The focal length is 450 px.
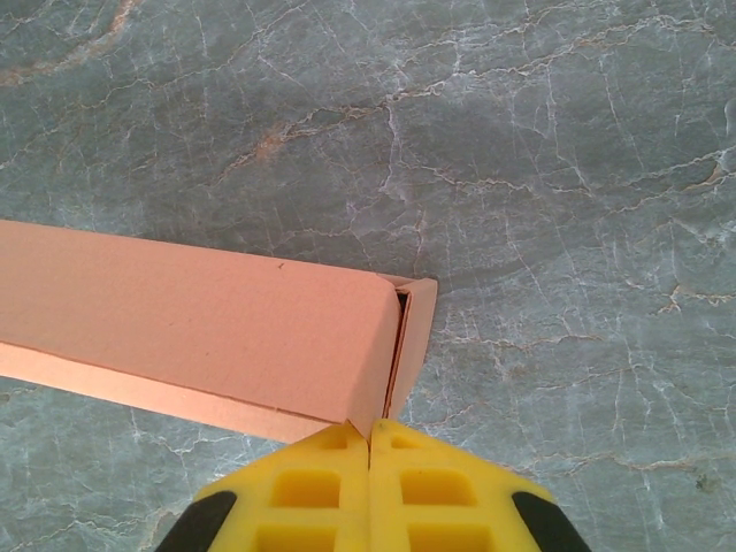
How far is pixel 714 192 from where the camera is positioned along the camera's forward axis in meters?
0.181

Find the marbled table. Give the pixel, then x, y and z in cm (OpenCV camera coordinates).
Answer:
[542, 162], at (7.4, -4.8, 19.5)

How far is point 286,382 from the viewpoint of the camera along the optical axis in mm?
89

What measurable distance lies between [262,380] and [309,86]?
0.169 m

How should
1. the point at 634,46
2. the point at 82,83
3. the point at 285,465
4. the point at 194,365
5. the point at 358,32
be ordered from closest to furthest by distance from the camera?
the point at 285,465, the point at 194,365, the point at 634,46, the point at 358,32, the point at 82,83

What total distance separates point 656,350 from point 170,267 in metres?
0.186

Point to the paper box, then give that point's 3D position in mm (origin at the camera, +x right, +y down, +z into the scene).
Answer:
(196, 321), at (-39, 11, 100)

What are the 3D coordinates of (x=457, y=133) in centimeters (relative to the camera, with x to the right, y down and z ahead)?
(3.8, -6.2, 20.2)

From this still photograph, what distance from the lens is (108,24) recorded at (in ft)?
0.789

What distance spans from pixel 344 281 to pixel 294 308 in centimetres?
1.3

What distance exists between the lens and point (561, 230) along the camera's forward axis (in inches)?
7.59

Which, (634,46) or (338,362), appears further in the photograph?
(634,46)

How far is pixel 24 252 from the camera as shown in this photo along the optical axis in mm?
119

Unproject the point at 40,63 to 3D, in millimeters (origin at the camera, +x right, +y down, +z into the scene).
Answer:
(-186, -117, 249)

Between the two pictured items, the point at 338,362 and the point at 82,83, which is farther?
the point at 82,83

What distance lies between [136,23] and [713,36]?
273 millimetres

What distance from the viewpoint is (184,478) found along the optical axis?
228mm

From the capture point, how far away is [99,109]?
0.241 m

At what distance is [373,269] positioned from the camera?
0.209m
